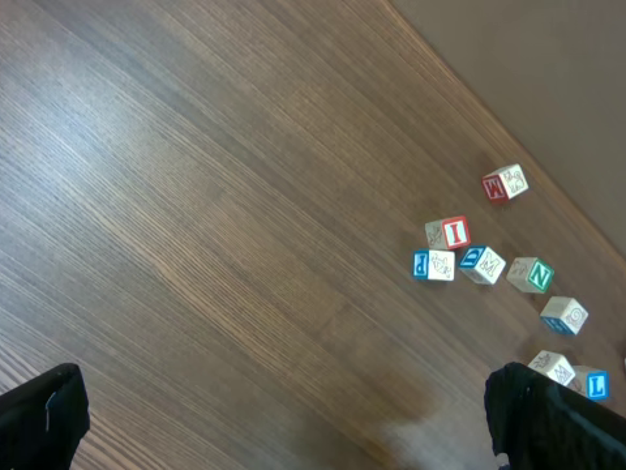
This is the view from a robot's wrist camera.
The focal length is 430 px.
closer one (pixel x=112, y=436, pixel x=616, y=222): Pixel x=112, y=436.
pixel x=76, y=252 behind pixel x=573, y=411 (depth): 286 mm.
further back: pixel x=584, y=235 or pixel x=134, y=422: Pixel x=584, y=235.
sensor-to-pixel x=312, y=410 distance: 415 mm.
